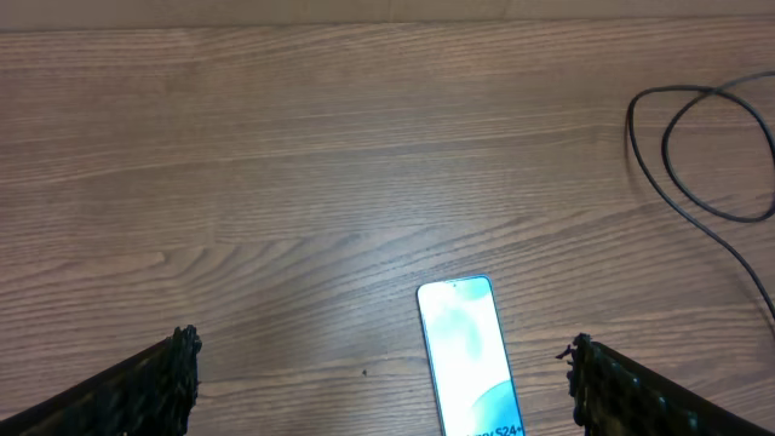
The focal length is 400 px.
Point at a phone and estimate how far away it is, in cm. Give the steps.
Pixel: (475, 386)
Opposite edges: (431, 367), (506, 353)
Size in the image = √((506 − 431)² + (367 − 353)²) = 76 px
Physical size ≈ 7.4 cm
Depth = focal length × physical size / size in the image = 400 × 7.4 / 76 = 38.9 cm
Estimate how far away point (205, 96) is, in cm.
42.0
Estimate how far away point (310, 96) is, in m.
0.435
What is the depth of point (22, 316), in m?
0.343
